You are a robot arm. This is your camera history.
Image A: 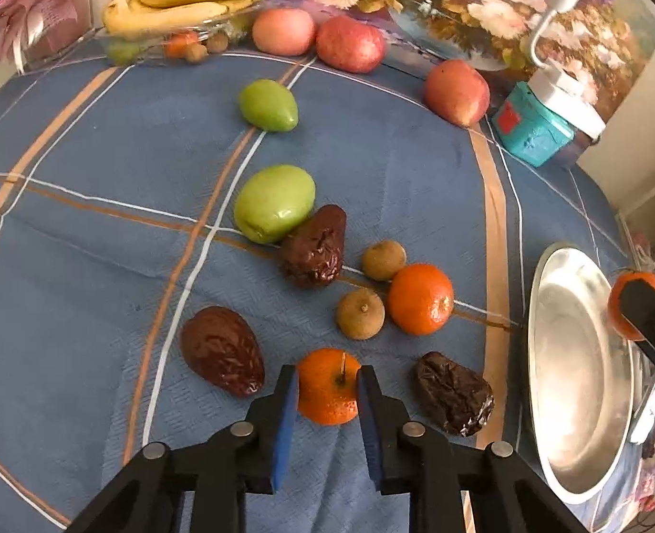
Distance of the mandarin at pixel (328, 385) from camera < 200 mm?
yep
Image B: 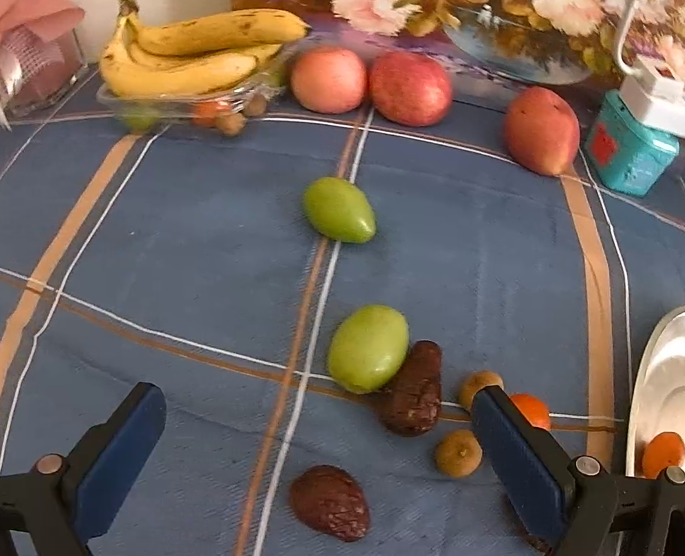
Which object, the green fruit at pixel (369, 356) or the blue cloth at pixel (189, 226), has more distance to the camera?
the blue cloth
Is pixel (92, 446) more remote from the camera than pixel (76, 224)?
nope
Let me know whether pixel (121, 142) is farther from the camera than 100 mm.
yep
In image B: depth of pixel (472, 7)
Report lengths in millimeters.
272 mm
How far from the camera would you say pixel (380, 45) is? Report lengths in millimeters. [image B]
326 mm
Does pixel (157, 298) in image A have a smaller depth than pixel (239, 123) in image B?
yep
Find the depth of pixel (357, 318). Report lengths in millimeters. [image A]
144 mm
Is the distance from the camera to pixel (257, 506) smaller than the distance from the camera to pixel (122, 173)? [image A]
yep
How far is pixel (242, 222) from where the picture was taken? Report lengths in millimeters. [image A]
152 mm
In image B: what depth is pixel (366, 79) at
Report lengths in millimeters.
312 mm
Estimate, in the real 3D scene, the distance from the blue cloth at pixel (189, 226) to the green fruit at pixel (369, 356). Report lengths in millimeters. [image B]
168 mm
